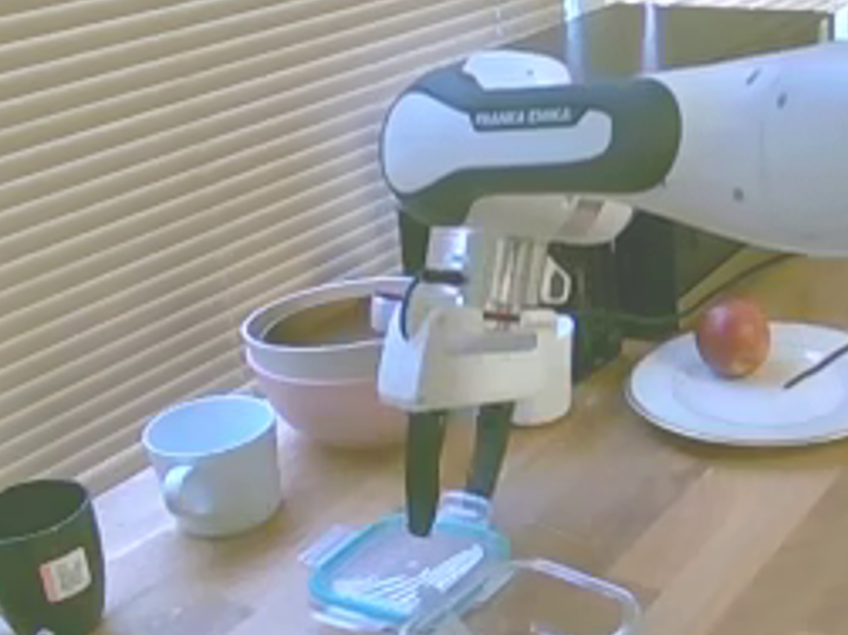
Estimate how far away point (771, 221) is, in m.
0.693
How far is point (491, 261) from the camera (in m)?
0.945
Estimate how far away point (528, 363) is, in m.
1.042
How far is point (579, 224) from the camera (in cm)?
88.1
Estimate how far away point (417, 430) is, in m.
0.954
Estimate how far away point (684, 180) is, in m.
0.703
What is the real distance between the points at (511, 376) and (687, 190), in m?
0.347
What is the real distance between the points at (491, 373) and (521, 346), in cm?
4.5
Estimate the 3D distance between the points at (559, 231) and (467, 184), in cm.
10.3
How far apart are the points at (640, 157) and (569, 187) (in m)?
0.055
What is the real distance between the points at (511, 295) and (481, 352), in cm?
5.0
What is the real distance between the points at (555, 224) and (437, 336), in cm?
11.7
